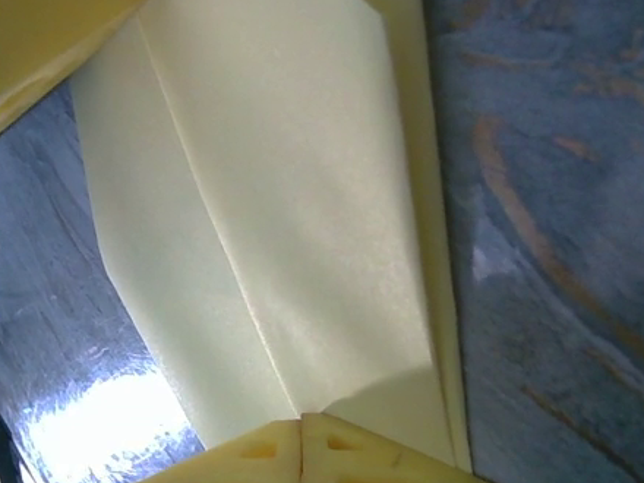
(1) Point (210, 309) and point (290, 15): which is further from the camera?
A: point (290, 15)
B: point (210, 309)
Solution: B
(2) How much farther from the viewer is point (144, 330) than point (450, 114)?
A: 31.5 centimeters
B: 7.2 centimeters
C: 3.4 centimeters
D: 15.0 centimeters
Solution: B
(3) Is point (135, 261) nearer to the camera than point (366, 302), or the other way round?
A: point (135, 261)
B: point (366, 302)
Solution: B
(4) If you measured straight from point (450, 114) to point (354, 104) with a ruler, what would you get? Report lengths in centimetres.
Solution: 1.1 centimeters
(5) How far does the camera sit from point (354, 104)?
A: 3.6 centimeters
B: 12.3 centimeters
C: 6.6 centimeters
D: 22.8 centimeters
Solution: C
